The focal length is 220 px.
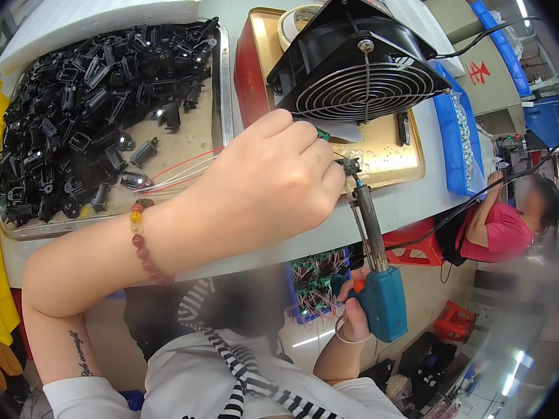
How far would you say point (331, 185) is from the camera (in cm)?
12.4

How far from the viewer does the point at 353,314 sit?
0.684 feet

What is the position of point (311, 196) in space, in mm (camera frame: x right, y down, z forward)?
(16, -7, 108)

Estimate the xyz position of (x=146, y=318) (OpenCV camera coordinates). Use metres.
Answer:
(-0.255, 0.214, 0.318)

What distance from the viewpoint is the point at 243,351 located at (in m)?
0.27

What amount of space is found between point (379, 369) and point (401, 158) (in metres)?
2.13

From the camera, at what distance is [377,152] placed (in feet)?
0.75

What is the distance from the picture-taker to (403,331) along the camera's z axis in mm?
168

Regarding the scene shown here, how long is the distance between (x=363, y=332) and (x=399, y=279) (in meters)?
0.08

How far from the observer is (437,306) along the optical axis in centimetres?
186.1

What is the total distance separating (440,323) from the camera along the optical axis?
6.052 ft

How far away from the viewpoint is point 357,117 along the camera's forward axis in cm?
18.7

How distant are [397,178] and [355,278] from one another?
0.13m

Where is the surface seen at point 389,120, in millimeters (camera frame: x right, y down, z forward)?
(149, -119, 243)

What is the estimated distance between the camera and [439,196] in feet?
1.28
